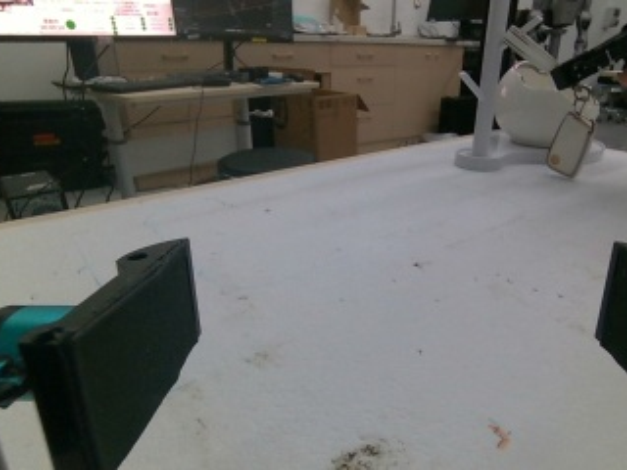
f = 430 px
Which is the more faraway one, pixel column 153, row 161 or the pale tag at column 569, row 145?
I'd go with pixel column 153, row 161.
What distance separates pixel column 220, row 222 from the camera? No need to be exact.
That's 14 inches.
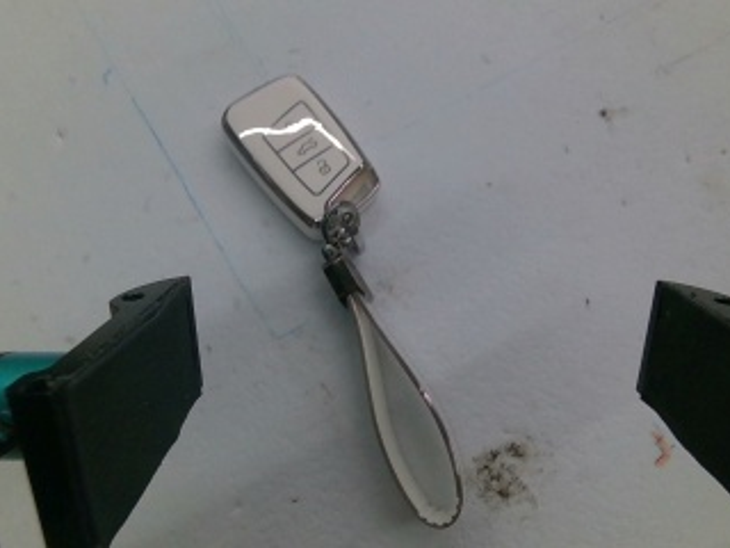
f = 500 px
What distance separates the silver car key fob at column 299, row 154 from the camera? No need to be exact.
That's 7 inches.
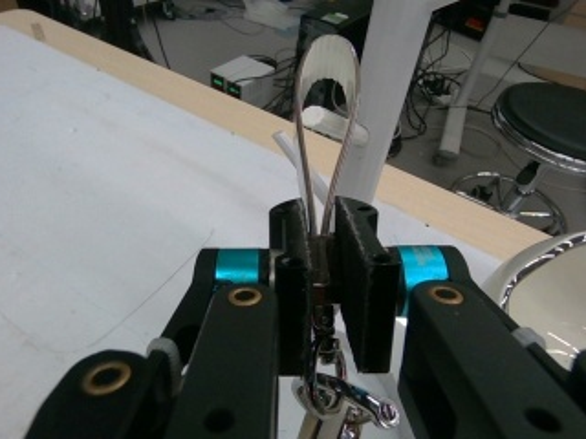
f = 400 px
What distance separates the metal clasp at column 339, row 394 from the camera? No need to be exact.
That's 4 inches.
